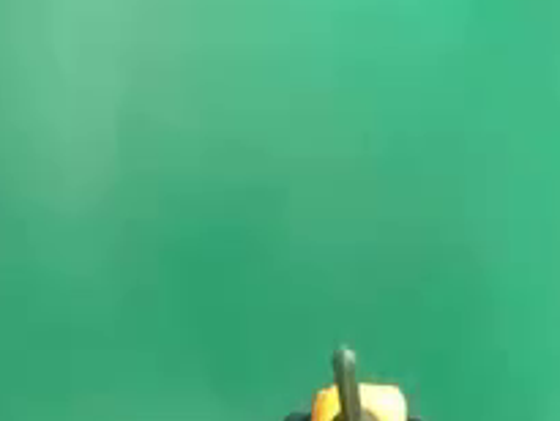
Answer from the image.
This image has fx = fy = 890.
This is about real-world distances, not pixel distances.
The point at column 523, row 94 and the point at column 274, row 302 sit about 2.6 in from each other.
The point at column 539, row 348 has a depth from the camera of 7.1 in.
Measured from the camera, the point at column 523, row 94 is 7.2 in away.
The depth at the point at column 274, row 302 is 6.9 in.
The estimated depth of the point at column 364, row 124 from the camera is 7.0 in.
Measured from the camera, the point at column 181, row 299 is 6.8 in away.
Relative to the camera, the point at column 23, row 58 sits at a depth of 6.8 in.
